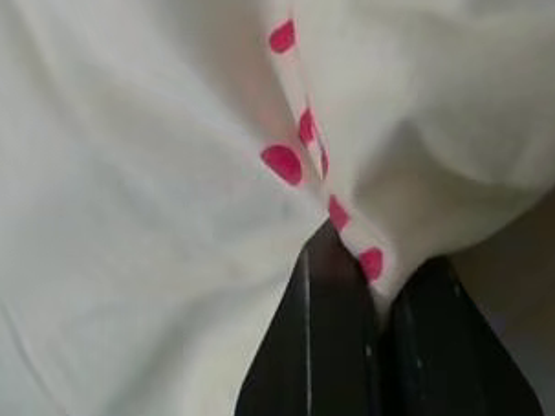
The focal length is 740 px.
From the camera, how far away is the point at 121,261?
131mm

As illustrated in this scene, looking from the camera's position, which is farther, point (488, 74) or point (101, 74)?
point (101, 74)

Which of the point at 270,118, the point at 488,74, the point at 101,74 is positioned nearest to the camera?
the point at 488,74

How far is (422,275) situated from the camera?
8.0 cm

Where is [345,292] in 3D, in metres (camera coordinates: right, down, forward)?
(0.007, 0.009, 0.080)

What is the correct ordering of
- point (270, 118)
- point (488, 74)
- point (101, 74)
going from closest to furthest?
point (488, 74)
point (270, 118)
point (101, 74)

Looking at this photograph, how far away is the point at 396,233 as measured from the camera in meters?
0.08

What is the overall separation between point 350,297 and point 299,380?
0.034ft

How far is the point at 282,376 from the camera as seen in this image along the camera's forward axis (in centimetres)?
7.7

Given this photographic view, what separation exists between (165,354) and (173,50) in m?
0.05

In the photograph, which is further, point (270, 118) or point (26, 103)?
point (26, 103)

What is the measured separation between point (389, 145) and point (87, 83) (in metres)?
0.07

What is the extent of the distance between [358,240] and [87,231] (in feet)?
0.22

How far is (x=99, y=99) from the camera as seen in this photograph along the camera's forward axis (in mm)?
126

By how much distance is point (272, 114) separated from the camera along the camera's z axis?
10.4cm

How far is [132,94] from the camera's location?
120 mm

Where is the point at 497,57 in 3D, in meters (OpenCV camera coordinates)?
(0.021, -0.015, 0.073)

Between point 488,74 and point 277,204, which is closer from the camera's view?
point 488,74

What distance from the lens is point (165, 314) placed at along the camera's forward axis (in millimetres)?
129

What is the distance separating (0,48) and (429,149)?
97 millimetres

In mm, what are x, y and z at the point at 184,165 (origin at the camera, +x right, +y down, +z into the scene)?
(-14, -6, 117)

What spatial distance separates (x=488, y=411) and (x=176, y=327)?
6.6 cm

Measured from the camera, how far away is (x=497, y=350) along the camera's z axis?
7.7 cm
